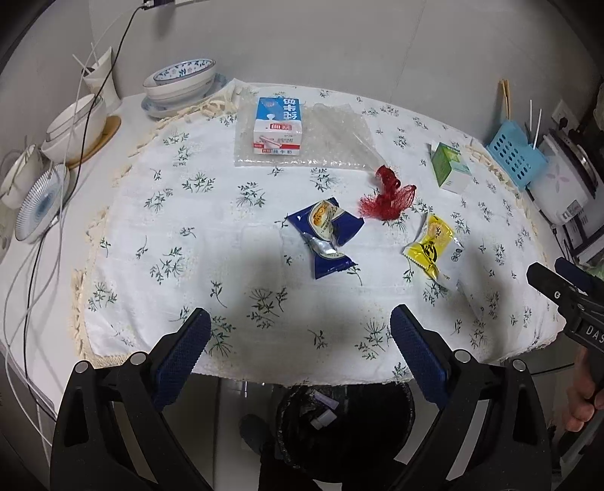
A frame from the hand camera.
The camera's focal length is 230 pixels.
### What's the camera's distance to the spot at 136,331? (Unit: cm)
The spot at 136,331 sits about 18.7 centimetres away.

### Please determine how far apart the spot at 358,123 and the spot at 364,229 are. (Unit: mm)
The distance is about 240 millimetres.

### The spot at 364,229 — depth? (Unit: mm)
About 274 millimetres.

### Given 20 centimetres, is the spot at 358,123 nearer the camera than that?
No.

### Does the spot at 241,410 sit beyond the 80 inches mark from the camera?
No.

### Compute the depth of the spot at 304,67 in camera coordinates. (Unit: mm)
Depth: 400 millimetres.

